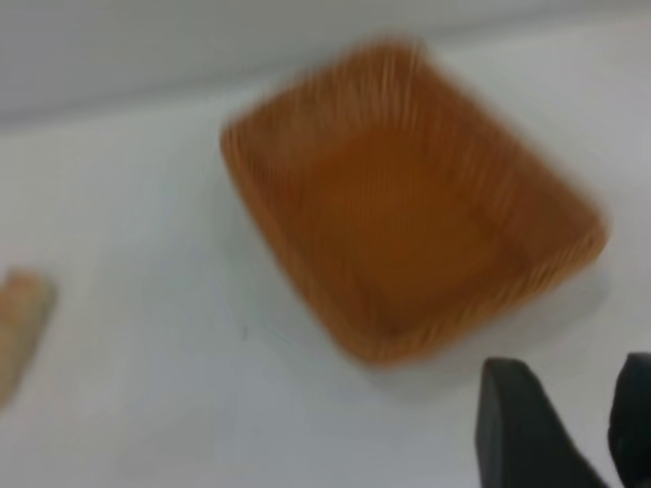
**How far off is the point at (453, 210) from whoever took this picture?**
Approximately 53.6 cm.

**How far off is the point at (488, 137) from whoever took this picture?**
Approximately 49.5 cm.

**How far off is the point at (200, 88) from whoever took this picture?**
Approximately 73.4 cm.

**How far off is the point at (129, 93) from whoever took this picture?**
Approximately 75.8 cm.

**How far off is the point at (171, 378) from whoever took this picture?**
Approximately 52.6 cm.

